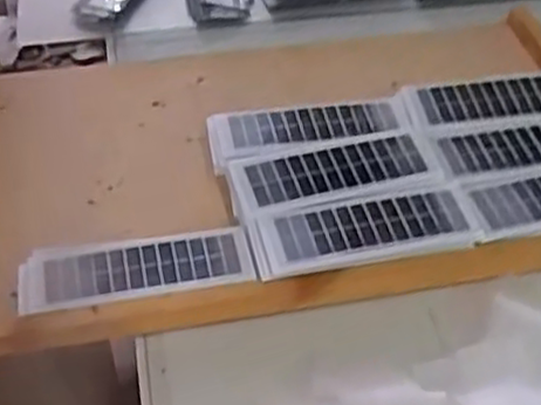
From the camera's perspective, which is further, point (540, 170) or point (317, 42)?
point (317, 42)

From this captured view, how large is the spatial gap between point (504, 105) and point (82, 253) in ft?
1.117

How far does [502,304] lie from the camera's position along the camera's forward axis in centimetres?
50.0

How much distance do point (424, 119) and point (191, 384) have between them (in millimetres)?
275

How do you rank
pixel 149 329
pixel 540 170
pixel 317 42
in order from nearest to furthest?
pixel 149 329 < pixel 540 170 < pixel 317 42

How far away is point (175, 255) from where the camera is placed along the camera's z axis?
1.794 feet

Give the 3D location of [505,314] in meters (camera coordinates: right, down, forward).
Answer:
(0.147, 0.070, 0.496)

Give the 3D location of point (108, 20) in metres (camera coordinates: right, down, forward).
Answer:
(-0.151, -0.168, 0.779)

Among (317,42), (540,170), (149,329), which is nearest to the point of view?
(149,329)

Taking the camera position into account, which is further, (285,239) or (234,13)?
(234,13)

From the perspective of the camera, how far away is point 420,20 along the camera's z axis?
816 millimetres

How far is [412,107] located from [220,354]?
0.248 m

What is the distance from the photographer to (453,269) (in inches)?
21.45

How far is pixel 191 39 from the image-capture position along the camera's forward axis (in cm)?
77.4

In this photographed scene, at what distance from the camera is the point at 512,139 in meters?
0.618

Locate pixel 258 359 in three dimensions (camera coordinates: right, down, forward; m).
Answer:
(-0.008, 0.105, 0.530)

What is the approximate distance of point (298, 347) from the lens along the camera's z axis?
0.532 meters

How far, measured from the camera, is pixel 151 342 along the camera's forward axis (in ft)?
1.695

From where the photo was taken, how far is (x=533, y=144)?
0.611 meters

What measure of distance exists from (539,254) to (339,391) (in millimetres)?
186

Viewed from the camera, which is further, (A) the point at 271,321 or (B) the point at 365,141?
(B) the point at 365,141

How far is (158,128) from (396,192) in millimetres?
215
